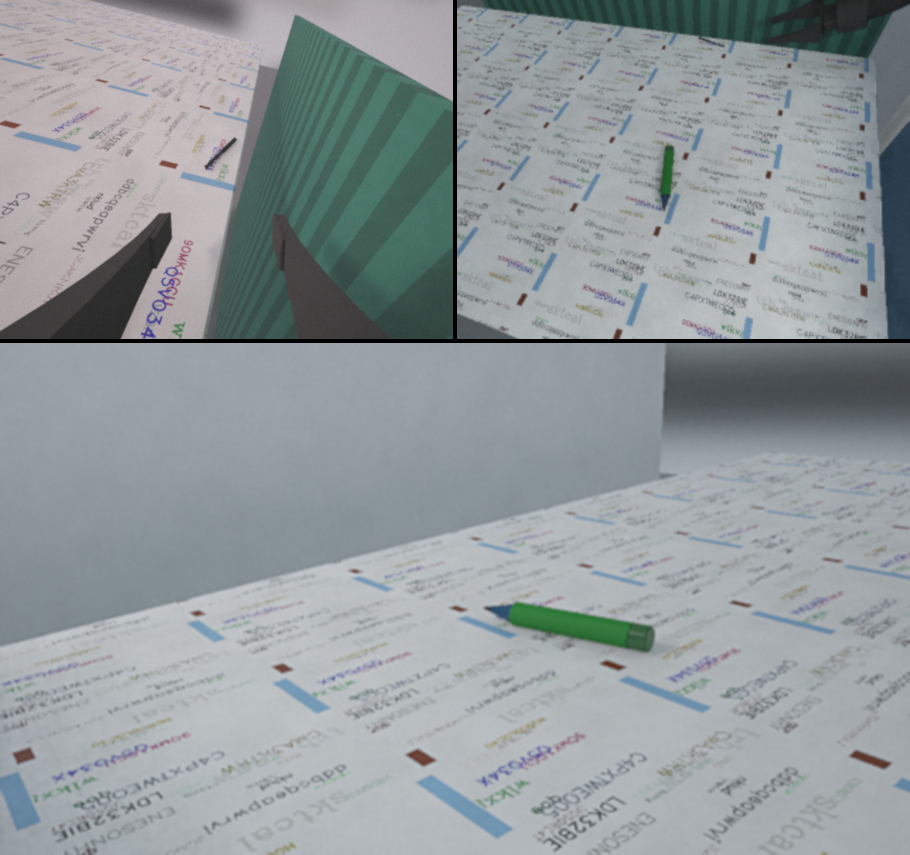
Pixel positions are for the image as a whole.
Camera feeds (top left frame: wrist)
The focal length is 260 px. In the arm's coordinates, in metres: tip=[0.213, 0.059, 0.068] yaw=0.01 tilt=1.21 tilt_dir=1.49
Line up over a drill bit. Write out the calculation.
Drill bit: pixel (221, 152)
Spot straight below the gripper: (210, 268)
Error right in the picture ≈ -0.002 m
Error up in the picture ≈ 0.134 m
Picture right, in the arm's axes = (cos(yaw), sin(yaw)) = (cos(0.01), sin(0.01)) = (1.000, 0.010)
Picture up, in the arm's axes = (-sin(yaw), cos(yaw)) = (-0.010, 1.000)
Move = error right × picture right + error up × picture up = -0.002 × (1.000, 0.010) + 0.134 × (-0.010, 1.000) = (-0.003, 0.134) m
New position = tip + move = (0.213, 0.059) + (-0.003, 0.134) = (0.210, 0.193) m
Length of the move = √((-0.003)² + 0.134²) = 0.134 m
Already lined up (within 0.02 m)? 0.134 ≥ 0.02, so no
